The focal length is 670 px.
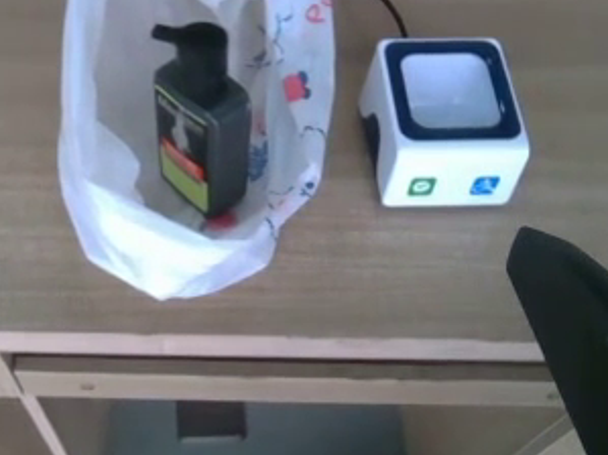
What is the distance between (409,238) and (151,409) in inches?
30.48

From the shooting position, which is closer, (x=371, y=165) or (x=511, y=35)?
(x=371, y=165)

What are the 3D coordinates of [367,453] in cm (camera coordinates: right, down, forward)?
(10.5, 38.7, 114.2)

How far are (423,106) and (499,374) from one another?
211mm

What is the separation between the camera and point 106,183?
1.265 ft

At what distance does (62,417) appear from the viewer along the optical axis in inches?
27.34

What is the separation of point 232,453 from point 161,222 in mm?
829

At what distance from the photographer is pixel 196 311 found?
439mm

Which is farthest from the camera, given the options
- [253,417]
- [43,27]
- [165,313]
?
[253,417]

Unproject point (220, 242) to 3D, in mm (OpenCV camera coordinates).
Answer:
(-47, 9, 377)

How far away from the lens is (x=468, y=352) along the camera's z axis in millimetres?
468

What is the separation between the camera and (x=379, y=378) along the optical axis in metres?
0.514

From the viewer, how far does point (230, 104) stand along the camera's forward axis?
419 millimetres

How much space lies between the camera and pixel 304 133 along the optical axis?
46.4cm

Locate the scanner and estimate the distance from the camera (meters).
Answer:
[448,120], 0.498 meters

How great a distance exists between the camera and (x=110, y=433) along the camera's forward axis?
1.079m

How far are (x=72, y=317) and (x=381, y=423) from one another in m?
0.862

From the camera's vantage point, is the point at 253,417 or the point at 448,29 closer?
the point at 448,29
